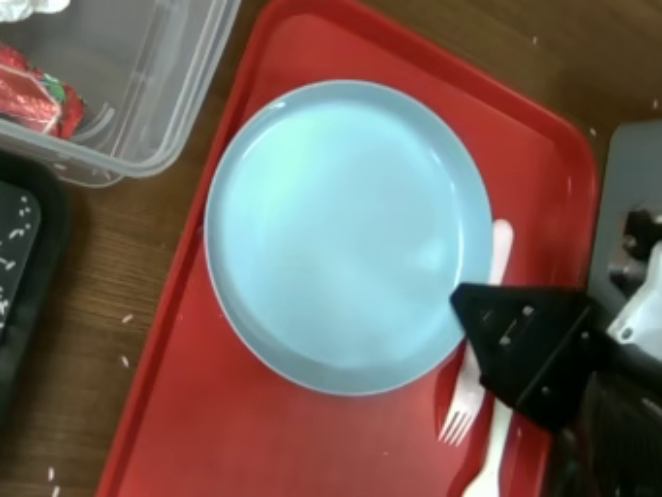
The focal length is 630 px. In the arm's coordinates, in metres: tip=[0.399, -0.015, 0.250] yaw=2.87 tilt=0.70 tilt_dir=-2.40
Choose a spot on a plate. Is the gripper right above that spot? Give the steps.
Plate: at (348, 220)
Where the gripper would land: (75, 299)
Gap right in the picture ~ 0.163 m
Gap up in the picture ~ 0.048 m
Picture right, in the arm's axes = (cos(yaw), sin(yaw)) = (cos(2.87), sin(2.87)) = (-0.963, 0.268)
Picture up, in the arm's axes = (-sin(yaw), cos(yaw)) = (-0.268, -0.963)
Move = gap right * picture right + gap up * picture up = 0.163 * (-0.963, 0.268) + 0.048 * (-0.268, -0.963) = (-0.170, -0.003) m
Target = tip + move = (0.399, -0.015) + (-0.170, -0.003) = (0.229, -0.018) m
Distance to move = sqrt((-0.170)**2 + (-0.003)**2) = 0.170 m
Lined up (within 0.02 m)? 0.170 >= 0.02, so no
